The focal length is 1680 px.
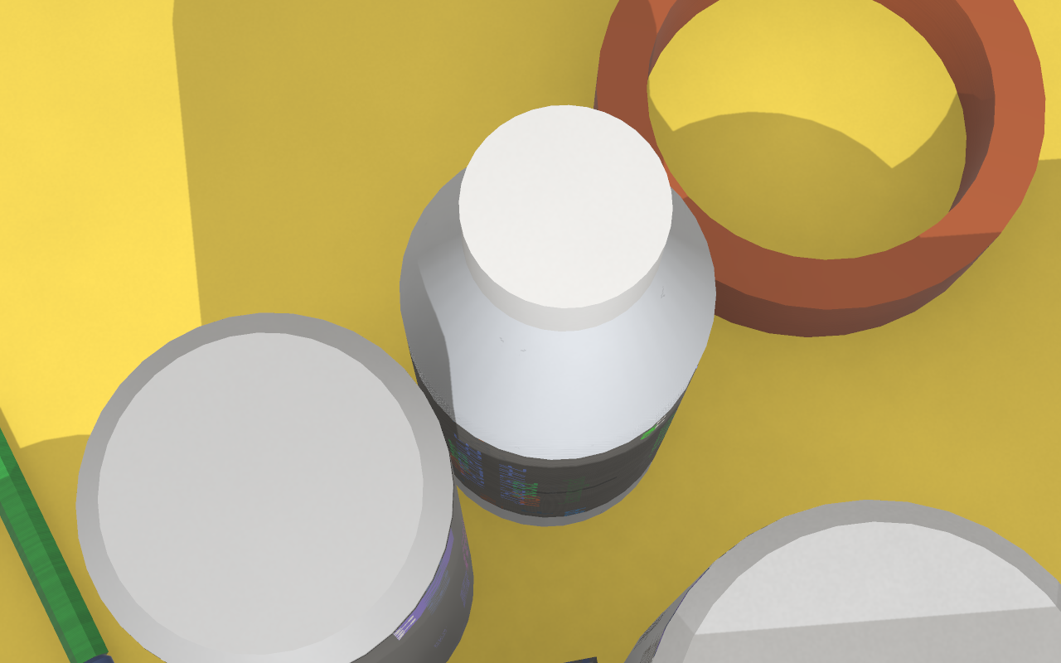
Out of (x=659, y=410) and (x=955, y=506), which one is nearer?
(x=659, y=410)

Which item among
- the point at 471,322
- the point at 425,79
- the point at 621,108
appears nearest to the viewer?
the point at 471,322

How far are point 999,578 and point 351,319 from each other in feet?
0.559

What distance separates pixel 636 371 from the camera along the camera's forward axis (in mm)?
262

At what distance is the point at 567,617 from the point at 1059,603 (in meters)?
0.130

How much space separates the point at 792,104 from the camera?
1.283 ft

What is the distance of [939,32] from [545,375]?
17.6 centimetres

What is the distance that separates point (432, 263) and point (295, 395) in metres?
0.039

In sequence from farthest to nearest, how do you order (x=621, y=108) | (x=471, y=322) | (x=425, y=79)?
(x=425, y=79) > (x=621, y=108) > (x=471, y=322)

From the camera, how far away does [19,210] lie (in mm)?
383

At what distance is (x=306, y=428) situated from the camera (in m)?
0.235

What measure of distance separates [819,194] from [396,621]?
190 millimetres

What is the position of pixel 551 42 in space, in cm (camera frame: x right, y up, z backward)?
(0.5, 6.8, -39.4)

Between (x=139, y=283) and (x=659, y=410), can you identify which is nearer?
(x=659, y=410)

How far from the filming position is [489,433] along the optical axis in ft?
0.902

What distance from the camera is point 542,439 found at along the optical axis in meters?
0.270

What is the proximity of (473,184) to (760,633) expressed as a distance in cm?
8.0

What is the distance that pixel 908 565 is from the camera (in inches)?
10.03

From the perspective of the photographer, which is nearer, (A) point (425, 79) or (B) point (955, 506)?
(B) point (955, 506)

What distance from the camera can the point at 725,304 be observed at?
36.8cm

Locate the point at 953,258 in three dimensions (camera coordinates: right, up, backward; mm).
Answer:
(90, 16, -357)

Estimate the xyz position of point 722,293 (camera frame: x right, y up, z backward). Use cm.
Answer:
(4.1, 0.8, -36.2)

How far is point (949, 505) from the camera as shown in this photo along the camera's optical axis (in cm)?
36.8
